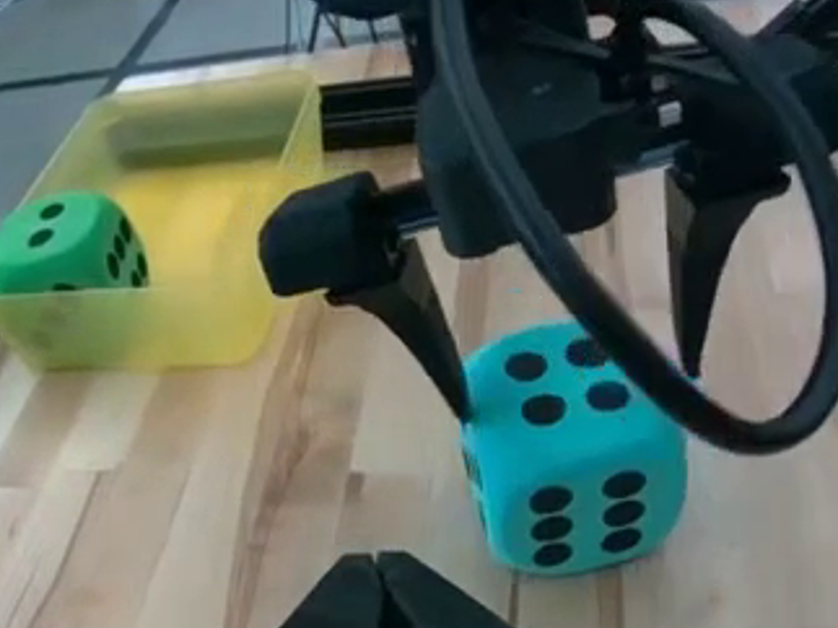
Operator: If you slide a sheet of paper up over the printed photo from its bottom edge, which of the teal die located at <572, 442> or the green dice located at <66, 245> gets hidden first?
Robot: the teal die
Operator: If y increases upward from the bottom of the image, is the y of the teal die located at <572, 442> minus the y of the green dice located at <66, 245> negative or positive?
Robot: negative
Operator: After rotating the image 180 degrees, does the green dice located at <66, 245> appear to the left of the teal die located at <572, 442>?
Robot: no
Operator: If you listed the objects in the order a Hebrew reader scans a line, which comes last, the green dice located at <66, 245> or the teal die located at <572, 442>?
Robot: the green dice
